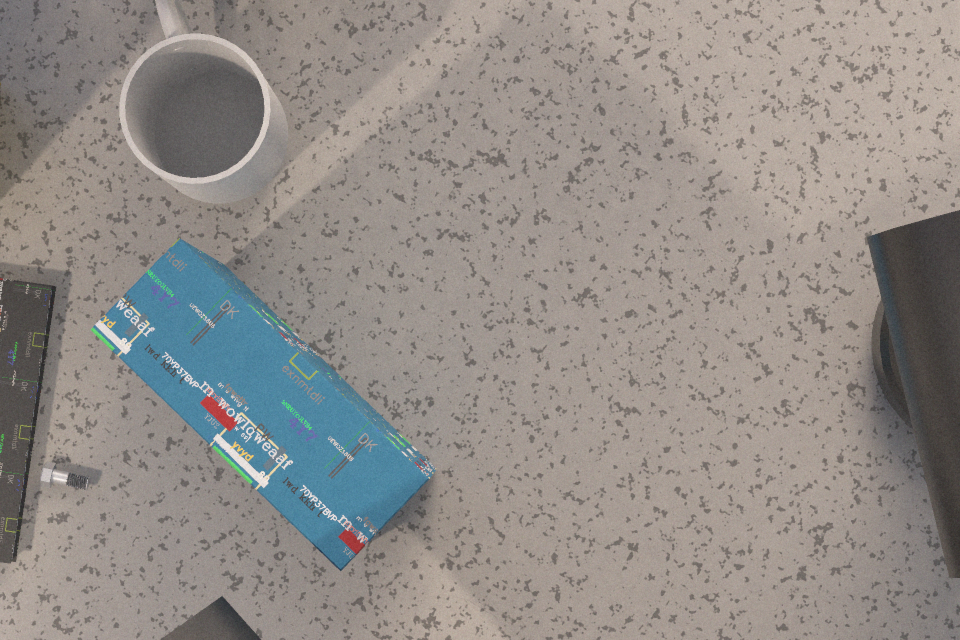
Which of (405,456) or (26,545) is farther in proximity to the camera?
(26,545)

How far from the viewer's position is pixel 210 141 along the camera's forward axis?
1.286 meters

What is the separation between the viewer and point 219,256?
1.287m

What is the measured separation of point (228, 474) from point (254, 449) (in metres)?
0.200

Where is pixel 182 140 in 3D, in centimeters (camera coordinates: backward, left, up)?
(-128.6, 16.6, 10.0)

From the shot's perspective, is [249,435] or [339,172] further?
[339,172]

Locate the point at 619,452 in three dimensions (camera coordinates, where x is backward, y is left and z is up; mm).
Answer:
(-1283, -78, -74)

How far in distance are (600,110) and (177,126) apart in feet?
0.776

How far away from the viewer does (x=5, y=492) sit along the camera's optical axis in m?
1.268

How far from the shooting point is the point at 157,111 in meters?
1.282

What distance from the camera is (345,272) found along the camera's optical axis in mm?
1287

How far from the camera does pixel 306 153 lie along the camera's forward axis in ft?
4.231

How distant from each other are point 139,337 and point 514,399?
0.879 feet

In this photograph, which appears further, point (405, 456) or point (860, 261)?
point (860, 261)

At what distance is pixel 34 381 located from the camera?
1.270 m

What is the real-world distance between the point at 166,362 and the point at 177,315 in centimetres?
2.3

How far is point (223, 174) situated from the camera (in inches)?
46.35
